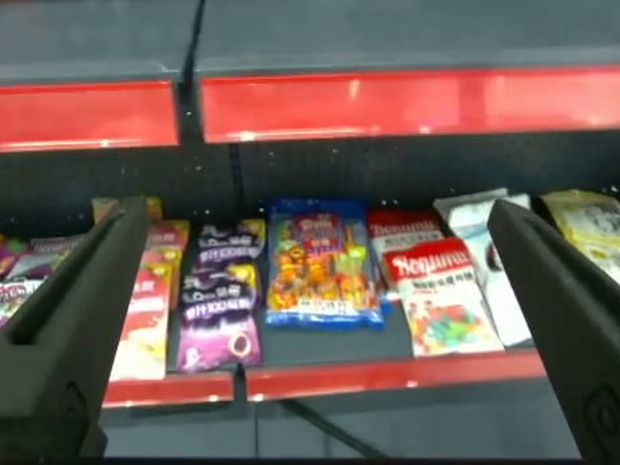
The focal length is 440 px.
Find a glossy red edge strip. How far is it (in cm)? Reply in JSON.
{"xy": [460, 102], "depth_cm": 28.7}
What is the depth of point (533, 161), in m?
0.74
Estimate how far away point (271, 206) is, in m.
0.73
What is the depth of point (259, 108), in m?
0.28
